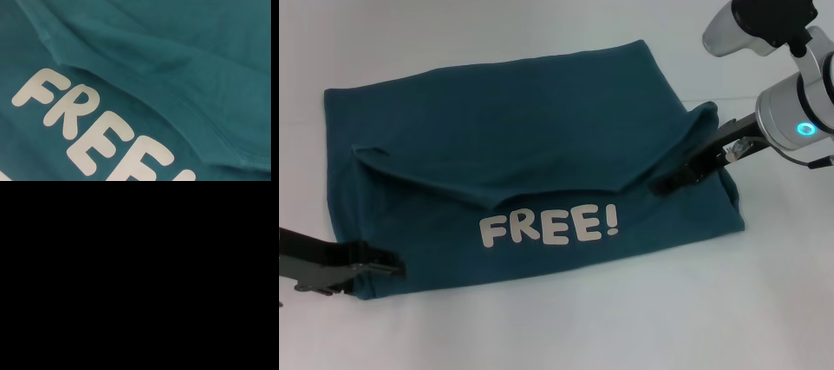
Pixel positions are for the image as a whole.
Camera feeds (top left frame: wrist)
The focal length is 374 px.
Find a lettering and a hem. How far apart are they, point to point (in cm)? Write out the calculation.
Lettering: pixel (96, 143), depth ≈ 31.4 cm
Hem: pixel (139, 81), depth ≈ 34.4 cm
Offset across the image ≈ 6.1 cm
Depth offset = 34.4 - 31.4 = 3.0 cm
Distance = √(offset across the image² + depth offset²) = √(6.1² + 3.0²) = 6.8 cm
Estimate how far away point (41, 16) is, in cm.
39.4
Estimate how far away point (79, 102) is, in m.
0.336
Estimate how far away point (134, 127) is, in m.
0.320
